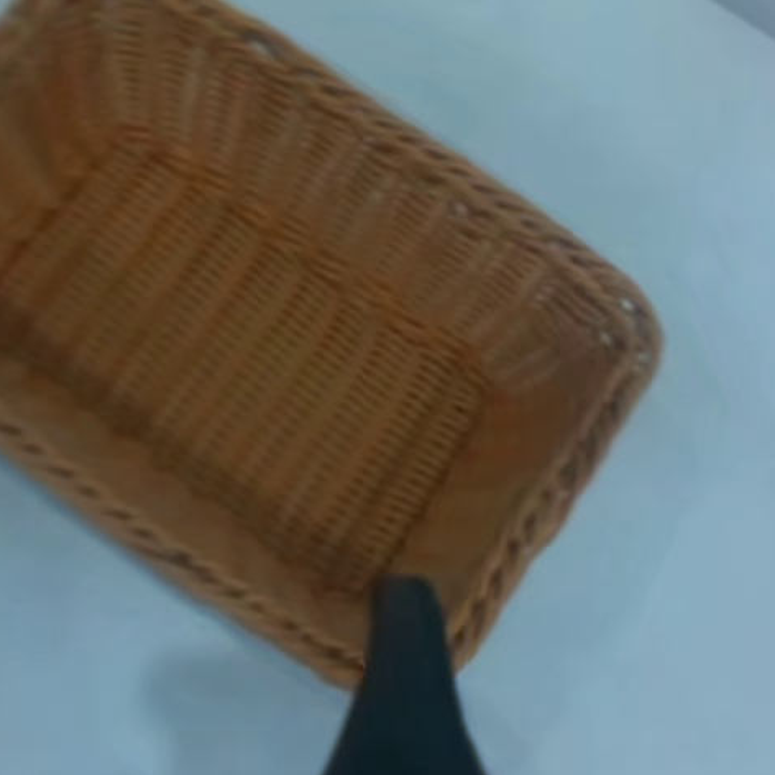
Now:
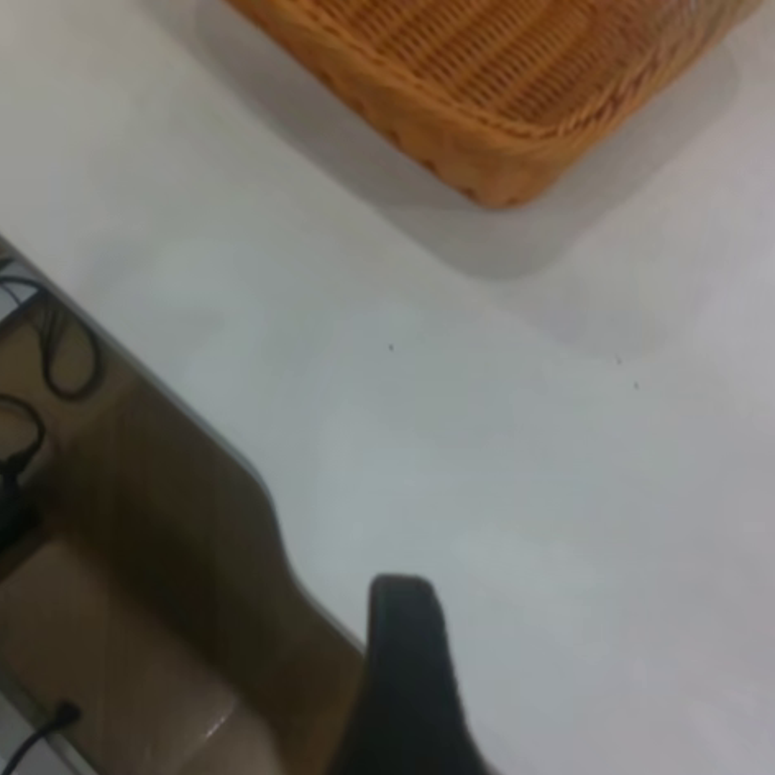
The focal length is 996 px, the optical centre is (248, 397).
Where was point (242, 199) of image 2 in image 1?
[61, 639]
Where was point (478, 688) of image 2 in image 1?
out of view
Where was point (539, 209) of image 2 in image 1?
hidden
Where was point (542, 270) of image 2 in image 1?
hidden
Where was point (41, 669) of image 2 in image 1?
out of view
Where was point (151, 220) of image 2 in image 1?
out of view
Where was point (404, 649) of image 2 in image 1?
on the gripper
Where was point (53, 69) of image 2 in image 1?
out of view
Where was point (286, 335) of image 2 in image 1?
out of view
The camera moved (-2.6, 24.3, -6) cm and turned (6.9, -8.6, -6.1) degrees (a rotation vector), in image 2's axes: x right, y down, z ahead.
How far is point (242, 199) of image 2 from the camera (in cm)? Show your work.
In image 1: (61, 639)
Lens distortion: small
Corrected for the turn = (61, 639) rotated by (-6.9, 8.6, 6.1) degrees = (177, 751)
Shift in y = 751 - 199 = 552 px
Pixels from centre = 751 - 397 = 354 px
Depth = (focal length * move down - pixels from centre * move ahead) / shift = (996 * 24.3 - 354 * (-6)) / 552 = (24202.8 - (-2124)) / 552 = 26326.8 / 552 = 47.7 cm
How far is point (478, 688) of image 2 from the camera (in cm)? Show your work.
In image 1: out of view, so can't triangulate
Depth by eye ≈ 38.9 cm
